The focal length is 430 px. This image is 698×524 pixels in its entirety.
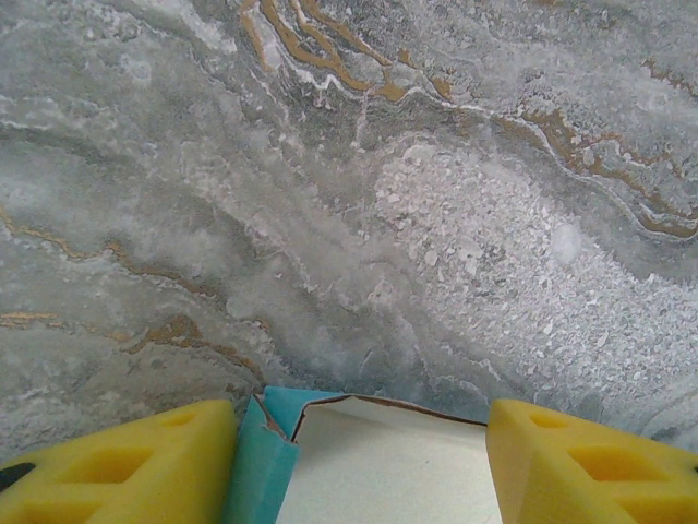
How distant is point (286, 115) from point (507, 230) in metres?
0.070

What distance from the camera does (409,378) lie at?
0.373ft

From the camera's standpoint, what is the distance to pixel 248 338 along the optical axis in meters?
0.099

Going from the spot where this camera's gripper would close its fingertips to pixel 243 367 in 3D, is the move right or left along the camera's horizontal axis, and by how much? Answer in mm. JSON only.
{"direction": "left", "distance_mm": 27}

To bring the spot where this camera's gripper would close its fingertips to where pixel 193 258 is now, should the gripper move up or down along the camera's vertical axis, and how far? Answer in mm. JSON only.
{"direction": "up", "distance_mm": 36}

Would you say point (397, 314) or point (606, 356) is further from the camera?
point (606, 356)

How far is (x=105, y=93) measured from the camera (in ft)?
0.292

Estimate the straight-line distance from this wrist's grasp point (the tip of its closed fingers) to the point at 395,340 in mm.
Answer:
26

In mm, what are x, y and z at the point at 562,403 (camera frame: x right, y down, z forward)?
(64, 43, 131)

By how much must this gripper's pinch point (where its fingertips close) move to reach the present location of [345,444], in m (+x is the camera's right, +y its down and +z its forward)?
(-0.004, 0.011, 0.014)

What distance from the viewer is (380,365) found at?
0.363 ft

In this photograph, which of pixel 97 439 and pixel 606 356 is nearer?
pixel 97 439

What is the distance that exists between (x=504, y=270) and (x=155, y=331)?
93mm

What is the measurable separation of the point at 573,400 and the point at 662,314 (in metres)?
0.048

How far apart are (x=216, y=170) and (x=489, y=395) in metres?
0.095

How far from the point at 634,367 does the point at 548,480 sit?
10.1 centimetres

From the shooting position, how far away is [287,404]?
94 millimetres

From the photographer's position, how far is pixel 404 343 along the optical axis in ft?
0.370

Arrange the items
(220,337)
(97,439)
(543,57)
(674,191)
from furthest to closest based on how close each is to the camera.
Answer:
1. (674,191)
2. (543,57)
3. (220,337)
4. (97,439)

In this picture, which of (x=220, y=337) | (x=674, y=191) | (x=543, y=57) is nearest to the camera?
(x=220, y=337)

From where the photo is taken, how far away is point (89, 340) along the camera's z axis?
88 millimetres

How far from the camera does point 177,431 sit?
74 millimetres

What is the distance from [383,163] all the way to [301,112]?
2.4 cm

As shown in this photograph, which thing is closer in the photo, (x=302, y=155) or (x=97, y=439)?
(x=97, y=439)

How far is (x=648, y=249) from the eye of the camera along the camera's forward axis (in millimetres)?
144

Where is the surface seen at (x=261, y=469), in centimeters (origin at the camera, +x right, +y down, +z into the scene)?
(-1.8, 4.0, 8.2)

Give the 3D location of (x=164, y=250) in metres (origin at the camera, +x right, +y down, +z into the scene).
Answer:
(-0.041, -0.003, 0.093)
